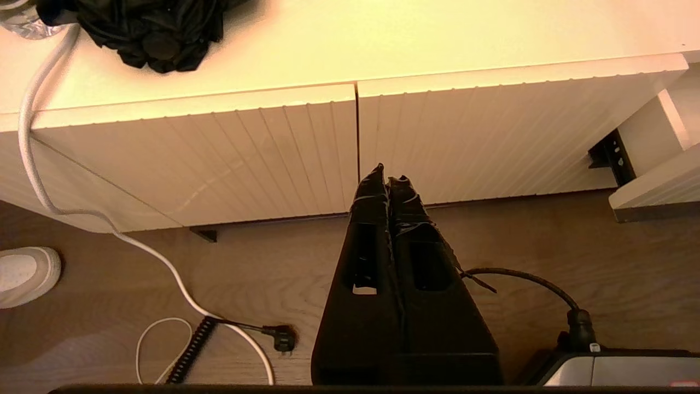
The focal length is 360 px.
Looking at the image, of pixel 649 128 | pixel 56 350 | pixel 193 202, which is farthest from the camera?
pixel 56 350

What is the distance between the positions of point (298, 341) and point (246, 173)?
0.381 m

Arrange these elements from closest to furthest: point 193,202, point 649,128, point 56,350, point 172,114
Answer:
1. point 172,114
2. point 649,128
3. point 193,202
4. point 56,350

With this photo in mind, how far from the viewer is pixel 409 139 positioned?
404mm

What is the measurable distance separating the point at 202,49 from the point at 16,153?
22.4 cm

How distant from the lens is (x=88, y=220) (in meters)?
0.526

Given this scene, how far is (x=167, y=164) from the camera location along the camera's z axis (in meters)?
0.404

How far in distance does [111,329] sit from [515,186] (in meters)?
0.795

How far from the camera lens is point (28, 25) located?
34.9 centimetres

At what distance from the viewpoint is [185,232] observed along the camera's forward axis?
2.465 feet

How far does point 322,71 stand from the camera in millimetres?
333

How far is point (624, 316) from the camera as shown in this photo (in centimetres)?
65.9

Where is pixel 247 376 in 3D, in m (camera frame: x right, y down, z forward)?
(-0.190, 0.322, 0.658)

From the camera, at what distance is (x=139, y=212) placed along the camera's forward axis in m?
0.531

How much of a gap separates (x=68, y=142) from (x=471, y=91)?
396 mm

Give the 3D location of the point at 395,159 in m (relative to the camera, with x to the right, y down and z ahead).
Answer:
(0.056, -0.054, 0.447)

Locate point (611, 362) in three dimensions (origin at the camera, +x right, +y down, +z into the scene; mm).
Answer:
(343, 210, 463)

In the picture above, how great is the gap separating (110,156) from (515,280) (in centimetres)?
68.7

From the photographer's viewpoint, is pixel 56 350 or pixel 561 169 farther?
pixel 56 350

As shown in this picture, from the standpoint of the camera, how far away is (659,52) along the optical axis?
0.333 m

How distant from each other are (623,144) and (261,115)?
43.3cm

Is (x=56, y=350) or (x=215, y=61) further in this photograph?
(x=56, y=350)

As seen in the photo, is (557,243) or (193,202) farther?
(557,243)
